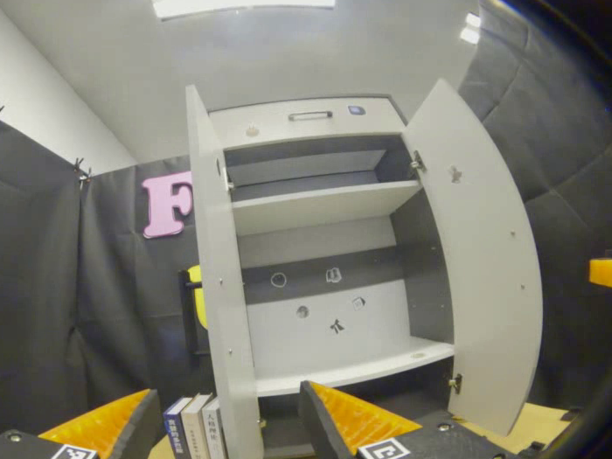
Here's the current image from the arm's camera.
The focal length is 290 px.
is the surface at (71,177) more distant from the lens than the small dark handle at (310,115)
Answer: yes
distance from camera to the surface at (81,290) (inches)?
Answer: I'd estimate 29.6 in.
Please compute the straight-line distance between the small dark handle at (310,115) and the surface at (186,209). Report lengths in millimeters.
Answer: Roughly 588 mm in a straight line.
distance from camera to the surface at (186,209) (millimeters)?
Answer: That's 949 mm.
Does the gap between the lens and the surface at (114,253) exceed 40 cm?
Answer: yes
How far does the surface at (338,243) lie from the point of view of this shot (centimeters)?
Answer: I'd say 83.6 cm.
